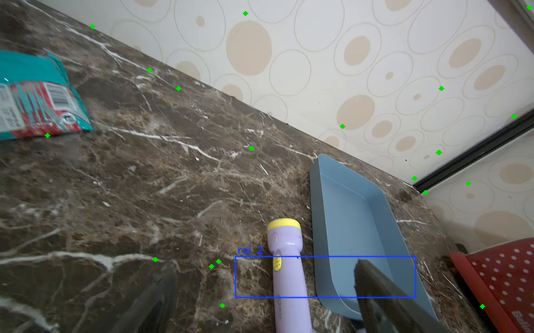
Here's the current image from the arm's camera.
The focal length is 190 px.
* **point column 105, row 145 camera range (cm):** 23
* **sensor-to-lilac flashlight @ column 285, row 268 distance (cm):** 21
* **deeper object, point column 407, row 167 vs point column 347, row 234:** point column 407, row 167
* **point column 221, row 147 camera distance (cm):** 33
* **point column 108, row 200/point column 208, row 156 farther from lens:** point column 208, row 156
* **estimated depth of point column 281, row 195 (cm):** 33
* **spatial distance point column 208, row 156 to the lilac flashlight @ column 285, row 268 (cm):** 19
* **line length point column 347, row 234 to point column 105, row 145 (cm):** 39
